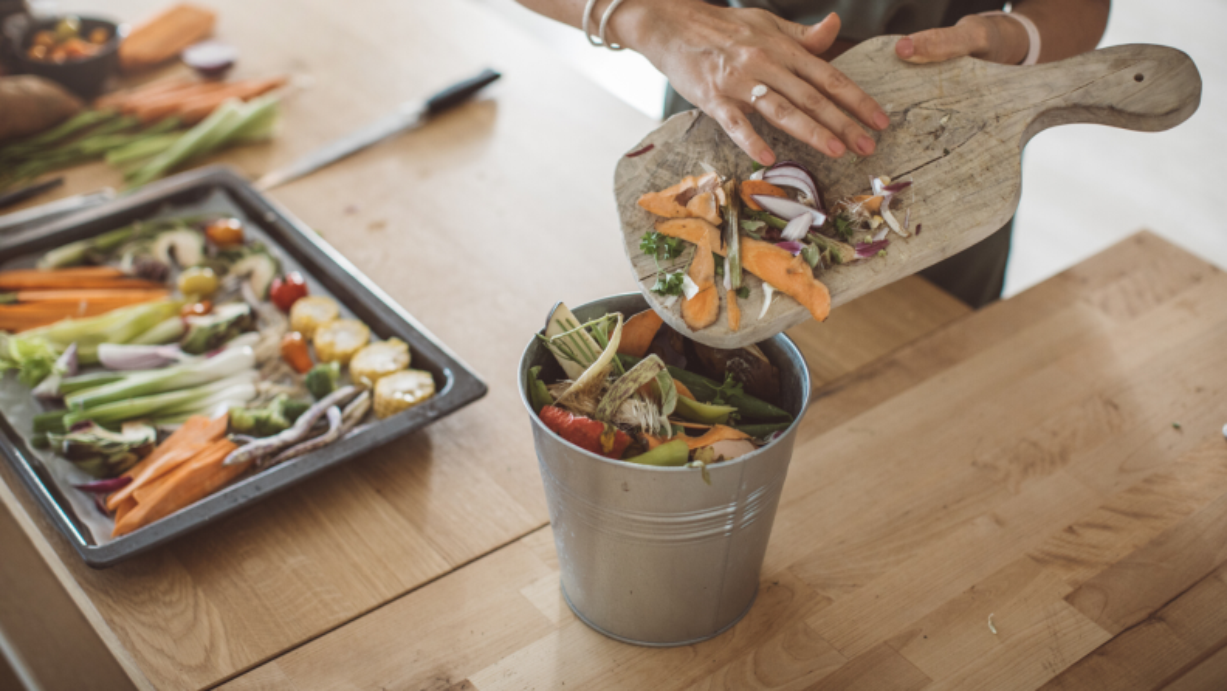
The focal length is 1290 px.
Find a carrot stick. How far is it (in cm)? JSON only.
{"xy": [183, 487], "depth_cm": 91.3}
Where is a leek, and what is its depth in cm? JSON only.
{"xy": [166, 378], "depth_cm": 102.9}
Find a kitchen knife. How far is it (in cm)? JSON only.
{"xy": [377, 130], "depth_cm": 135.3}
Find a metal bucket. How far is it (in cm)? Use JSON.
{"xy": [662, 519], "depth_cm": 74.7}
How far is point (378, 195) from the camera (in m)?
1.27
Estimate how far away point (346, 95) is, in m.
1.45
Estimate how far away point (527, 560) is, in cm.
89.1
